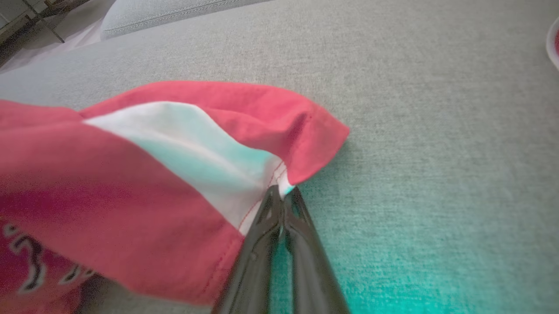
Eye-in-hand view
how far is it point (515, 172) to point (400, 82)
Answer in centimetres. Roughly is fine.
Estimated: 7 cm.
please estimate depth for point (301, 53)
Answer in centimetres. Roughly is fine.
Somewhere near 15 cm.
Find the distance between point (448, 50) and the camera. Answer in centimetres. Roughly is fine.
Roughly 13 cm.
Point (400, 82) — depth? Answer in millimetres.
It's roughly 122 mm from the lens.
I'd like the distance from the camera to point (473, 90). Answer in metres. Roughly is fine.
It's 0.11 m away.
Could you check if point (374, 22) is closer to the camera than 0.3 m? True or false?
true
